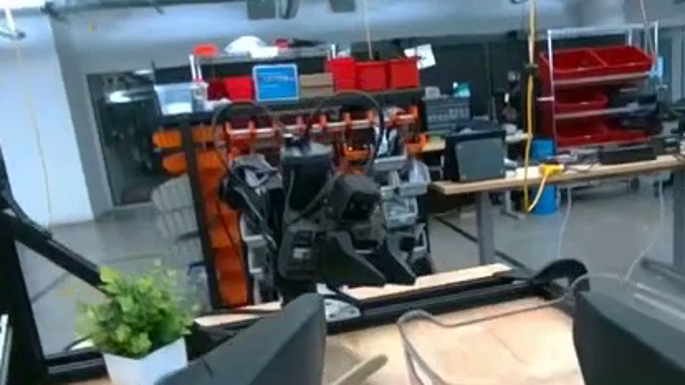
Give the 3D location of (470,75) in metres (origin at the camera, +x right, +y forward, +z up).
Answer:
(1.244, 5.118, 1.126)

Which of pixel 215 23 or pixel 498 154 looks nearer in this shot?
pixel 498 154

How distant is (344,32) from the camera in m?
5.382

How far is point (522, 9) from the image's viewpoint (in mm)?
5319

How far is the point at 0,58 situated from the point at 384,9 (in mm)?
3567

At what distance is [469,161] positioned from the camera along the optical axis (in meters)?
2.455

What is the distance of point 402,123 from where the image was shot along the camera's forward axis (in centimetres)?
242.4

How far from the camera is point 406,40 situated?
5286 mm

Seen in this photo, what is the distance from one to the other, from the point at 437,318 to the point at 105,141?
5331 millimetres

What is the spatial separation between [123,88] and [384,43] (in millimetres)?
2559

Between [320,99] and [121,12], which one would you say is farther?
[121,12]

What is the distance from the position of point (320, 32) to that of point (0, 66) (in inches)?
115.24

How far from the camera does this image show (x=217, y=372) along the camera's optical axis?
0.235ft

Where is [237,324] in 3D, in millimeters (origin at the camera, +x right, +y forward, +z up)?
(-154, 806, -198)

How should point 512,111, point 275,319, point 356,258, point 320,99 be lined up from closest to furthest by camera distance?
point 275,319 < point 356,258 < point 320,99 < point 512,111

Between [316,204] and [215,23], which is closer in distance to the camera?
[316,204]

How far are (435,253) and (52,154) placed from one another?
3811 mm

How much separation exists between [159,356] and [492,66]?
497.1cm

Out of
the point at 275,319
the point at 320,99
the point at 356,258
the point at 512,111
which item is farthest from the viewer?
the point at 512,111

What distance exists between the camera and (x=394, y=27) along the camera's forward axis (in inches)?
210.84

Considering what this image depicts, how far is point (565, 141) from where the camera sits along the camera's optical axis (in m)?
5.083

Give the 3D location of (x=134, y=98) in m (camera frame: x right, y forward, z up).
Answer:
(-1.987, 5.444, 0.903)

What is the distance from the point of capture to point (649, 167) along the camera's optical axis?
95.95 inches
